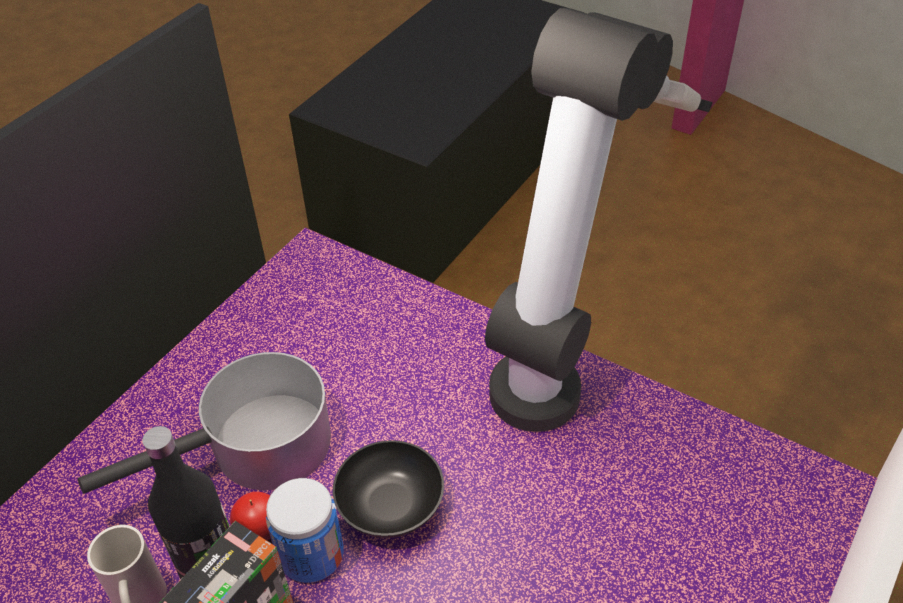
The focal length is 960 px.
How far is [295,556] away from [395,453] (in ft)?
0.710

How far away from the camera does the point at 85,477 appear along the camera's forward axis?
1193mm

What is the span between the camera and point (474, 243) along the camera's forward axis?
2.868m

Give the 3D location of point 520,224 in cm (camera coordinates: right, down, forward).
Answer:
(20.8, -23.4, 292.4)

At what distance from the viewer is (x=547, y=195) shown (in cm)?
117.7

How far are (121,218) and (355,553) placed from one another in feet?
2.105

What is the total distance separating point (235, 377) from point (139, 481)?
19.2 cm

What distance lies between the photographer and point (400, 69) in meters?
2.761

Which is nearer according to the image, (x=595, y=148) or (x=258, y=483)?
(x=595, y=148)

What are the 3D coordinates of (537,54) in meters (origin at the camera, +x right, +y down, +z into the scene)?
(0.097, -0.279, 1.093)

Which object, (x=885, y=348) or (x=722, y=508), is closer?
(x=722, y=508)

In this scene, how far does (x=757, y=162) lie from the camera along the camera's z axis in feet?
10.173

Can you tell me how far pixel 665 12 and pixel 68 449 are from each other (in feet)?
8.845

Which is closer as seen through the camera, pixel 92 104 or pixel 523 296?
pixel 523 296

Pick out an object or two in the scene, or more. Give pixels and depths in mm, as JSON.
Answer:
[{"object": "bowl", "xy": [388, 488], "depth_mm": 1312}, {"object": "bottle", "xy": [182, 503], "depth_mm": 1061}]

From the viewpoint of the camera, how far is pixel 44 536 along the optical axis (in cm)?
127.8

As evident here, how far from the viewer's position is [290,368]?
1.381 metres

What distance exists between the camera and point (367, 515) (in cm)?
128.3
